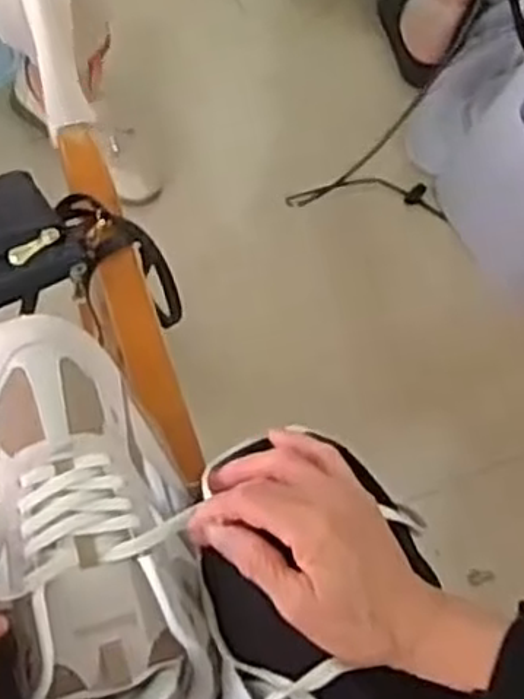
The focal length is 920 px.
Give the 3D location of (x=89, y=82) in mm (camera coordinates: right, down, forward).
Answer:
(-209, -324, 1086)

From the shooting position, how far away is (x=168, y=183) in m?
1.17

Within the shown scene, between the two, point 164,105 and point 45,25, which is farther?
point 164,105

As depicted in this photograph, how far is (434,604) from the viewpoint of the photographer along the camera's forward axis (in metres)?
0.49

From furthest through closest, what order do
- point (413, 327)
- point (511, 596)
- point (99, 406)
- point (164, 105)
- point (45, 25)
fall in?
point (164, 105)
point (413, 327)
point (511, 596)
point (45, 25)
point (99, 406)

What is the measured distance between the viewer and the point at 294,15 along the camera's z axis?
53.08 inches

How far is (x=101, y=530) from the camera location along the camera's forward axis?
1.684 ft

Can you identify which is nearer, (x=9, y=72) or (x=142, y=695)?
(x=142, y=695)

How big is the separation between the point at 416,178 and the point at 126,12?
503 mm

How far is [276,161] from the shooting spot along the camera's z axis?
3.978 feet

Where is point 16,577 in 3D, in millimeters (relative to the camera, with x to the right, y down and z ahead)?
(-133, 123, 502)

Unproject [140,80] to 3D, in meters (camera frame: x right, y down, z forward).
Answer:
(-0.170, -0.377, 1.263)

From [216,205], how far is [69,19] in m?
0.38

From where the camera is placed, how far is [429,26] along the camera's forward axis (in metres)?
1.26

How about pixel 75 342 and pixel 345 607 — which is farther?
pixel 75 342

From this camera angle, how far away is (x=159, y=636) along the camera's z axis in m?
0.52

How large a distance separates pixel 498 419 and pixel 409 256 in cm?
22.2

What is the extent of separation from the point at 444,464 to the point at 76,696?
59.7 cm

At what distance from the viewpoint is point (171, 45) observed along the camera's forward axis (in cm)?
130.1

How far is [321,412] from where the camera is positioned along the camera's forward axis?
1060 mm

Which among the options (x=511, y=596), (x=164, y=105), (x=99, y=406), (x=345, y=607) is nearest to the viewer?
(x=345, y=607)

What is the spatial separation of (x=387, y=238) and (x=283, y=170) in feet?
0.56

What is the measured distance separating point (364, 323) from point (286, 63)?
17.18 inches
